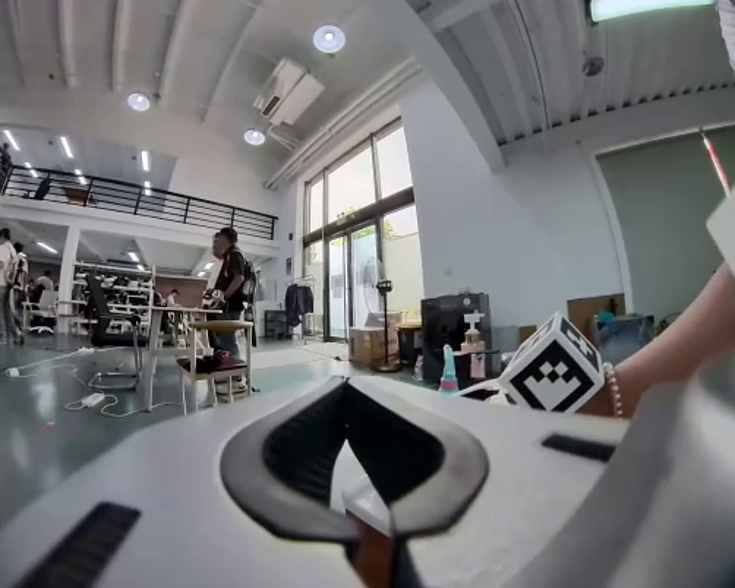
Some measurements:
**Question:** What's the distance to pixel (519, 264) from the camera position, in centimeters? No need to be exact. Leave out the unit.
**Answer:** 233

**Question:** depth from camera for pixel (157, 141)
Report lengths in centimeters. No need to be exact. Leave out the unit.
**Answer:** 334

**Question:** Would you say pixel (169, 398) sits under 54 centimeters away from the camera? Return a boolean.
**Answer:** False

**Question:** Distance, pixel (157, 141) to pixel (519, 264), in centimeters? No need to be exact. Leave out the unit.
**Answer:** 798

**Question:** Which of the two, pixel (192, 148) or pixel (384, 350), is further from the camera?
**Answer:** pixel (192, 148)

